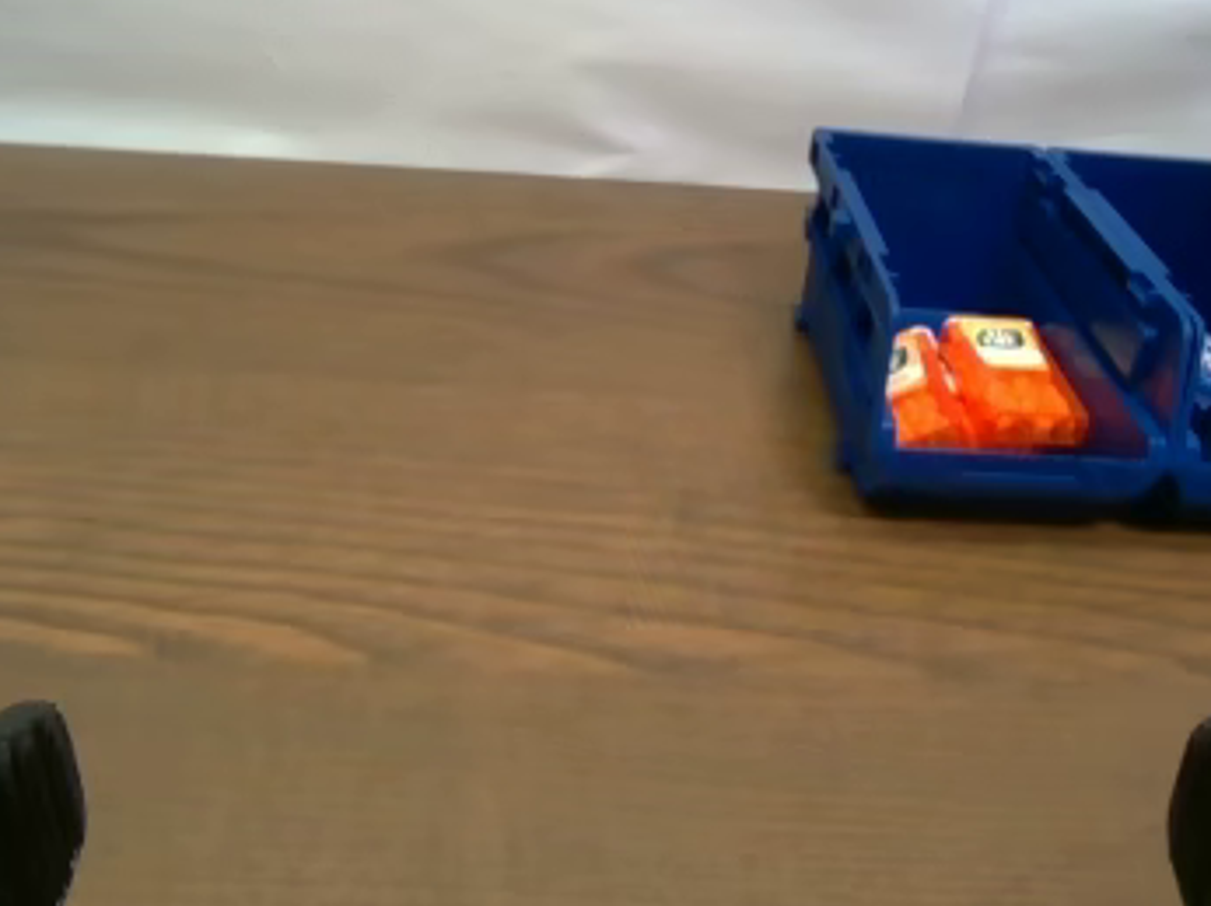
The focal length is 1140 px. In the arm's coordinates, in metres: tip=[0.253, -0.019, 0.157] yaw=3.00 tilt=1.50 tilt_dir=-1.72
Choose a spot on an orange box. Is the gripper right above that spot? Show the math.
Orange box: pixel (1027, 414)
Where the gripper would land: below the picture
Gap right in the picture ≈ 0.138 m
Gap up in the picture ≈ 0.267 m
Picture right, in the arm's axes = (cos(yaw), sin(yaw)) = (cos(3.00), sin(3.00)) = (-0.990, 0.141)
Picture up, in the arm's axes = (-sin(yaw), cos(yaw)) = (-0.141, -0.990)
Move = gap right × picture right + gap up × picture up = 0.138 × (-0.990, 0.141) + 0.267 × (-0.141, -0.990) = (-0.174, -0.245) m
Goal = tip + move = (0.253, -0.019) + (-0.174, -0.245) = (0.079, -0.264) m
Distance to move = √((-0.174)² + (-0.245)²) = 0.301 m
Lined up (within 0.02 m)? 0.301 ≥ 0.02, so no
